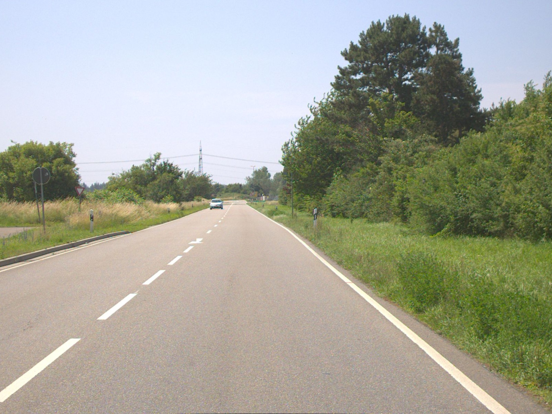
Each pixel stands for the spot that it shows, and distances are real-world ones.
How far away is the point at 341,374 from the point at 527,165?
21.7 metres

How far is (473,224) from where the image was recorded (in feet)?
122

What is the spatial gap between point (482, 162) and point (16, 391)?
27.5 meters

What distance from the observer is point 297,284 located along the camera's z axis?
2058cm

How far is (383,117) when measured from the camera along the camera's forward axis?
76110mm

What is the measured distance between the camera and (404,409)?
8483mm

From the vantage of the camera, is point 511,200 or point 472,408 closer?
point 472,408

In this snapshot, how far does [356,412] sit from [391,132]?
67606 millimetres

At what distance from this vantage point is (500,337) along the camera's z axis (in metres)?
11.1

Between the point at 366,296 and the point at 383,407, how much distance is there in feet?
30.6

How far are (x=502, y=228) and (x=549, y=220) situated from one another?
163 inches

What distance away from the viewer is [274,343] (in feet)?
40.0

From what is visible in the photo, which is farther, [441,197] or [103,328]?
[441,197]

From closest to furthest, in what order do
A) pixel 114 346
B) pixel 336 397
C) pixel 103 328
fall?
pixel 336 397
pixel 114 346
pixel 103 328

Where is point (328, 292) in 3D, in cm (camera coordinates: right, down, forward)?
(84, 134, 1878)

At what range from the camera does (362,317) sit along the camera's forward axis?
583 inches

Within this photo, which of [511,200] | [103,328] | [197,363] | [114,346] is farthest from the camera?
[511,200]

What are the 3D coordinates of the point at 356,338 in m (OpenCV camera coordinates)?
(0.86, 1.40, 12.61)

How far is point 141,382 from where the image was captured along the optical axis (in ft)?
32.1

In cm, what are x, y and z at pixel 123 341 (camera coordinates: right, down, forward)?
(-160, 140, 1238)

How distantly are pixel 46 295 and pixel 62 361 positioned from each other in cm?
790

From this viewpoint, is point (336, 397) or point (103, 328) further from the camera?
point (103, 328)

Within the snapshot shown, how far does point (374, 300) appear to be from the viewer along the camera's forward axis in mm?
17238
